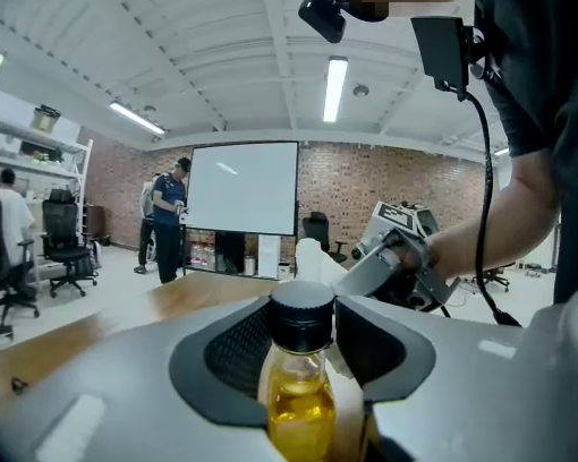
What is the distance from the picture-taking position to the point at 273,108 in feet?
8.61

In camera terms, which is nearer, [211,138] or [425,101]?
[425,101]

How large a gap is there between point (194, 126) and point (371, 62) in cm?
364.1

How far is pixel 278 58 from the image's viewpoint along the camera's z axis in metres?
1.36

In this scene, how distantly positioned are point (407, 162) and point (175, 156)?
4992mm

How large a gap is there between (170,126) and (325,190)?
379.4 centimetres

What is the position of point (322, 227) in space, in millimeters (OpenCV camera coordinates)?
(546, -62, 2755)

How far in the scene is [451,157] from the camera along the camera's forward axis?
8.566ft

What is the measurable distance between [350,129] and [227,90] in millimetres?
2381

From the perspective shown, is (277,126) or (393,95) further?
(277,126)

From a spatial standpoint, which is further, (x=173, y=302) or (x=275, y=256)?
(x=275, y=256)

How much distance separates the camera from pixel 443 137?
8.157 ft

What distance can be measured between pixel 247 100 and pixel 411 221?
3.25 metres

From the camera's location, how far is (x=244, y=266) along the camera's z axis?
2883 millimetres

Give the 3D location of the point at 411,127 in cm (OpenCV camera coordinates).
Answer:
(239.8, -202.3, 250.2)

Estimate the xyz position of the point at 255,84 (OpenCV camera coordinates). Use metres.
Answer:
(-0.550, -2.174, 2.029)

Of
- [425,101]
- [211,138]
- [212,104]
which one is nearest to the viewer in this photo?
[425,101]

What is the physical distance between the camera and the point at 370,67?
1.45m

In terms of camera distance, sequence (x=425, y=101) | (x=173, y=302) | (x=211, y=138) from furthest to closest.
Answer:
(x=211, y=138) > (x=425, y=101) > (x=173, y=302)

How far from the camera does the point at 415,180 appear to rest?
276.8 centimetres

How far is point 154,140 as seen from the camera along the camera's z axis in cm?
336.5

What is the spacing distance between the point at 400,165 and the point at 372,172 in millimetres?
641

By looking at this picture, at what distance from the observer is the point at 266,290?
0.58m
